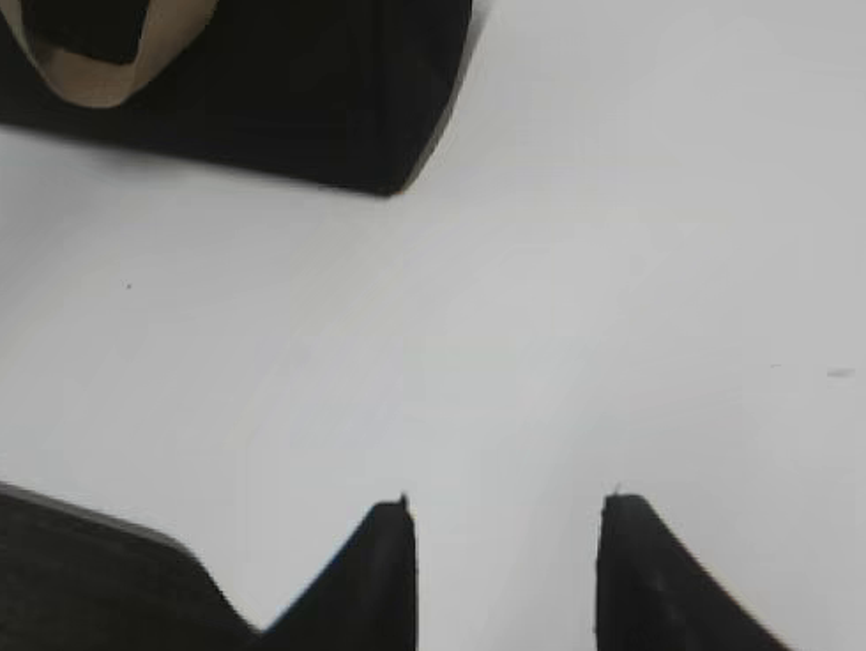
Q1. What is the two-direction offset between the gripper axis and the bag seen at x=94, y=84, in millimeters? Just the number. Use signs: + is right and up.
A1. [-175, 37]

Q2. Tell me the along-axis distance from the gripper's tips to the bag seen at x=94, y=84. Use millimeters. Just the number.
A2. 305

